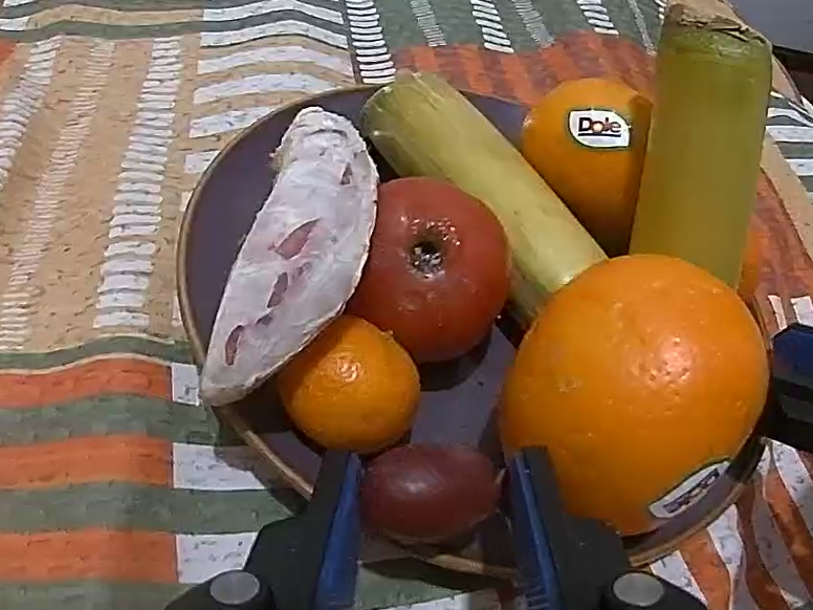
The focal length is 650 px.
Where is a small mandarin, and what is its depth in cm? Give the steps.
Location: (351, 384)
Opposite edges: (305, 438), (404, 350)
Size in the image = √((404 − 305)² + (438 − 350)²) = 132 px
Actual size ≈ 3.0 cm
Depth = focal length × actual size / size in the image = 650 × 3.0 / 132 = 14.8 cm
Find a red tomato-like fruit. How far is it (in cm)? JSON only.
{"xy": [430, 268], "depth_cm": 15.4}
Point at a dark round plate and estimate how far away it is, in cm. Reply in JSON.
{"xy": [204, 247], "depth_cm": 16.9}
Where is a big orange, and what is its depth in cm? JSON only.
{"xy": [634, 389], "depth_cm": 11.9}
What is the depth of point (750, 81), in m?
0.150
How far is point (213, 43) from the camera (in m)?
0.279
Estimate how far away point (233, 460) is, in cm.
15.8
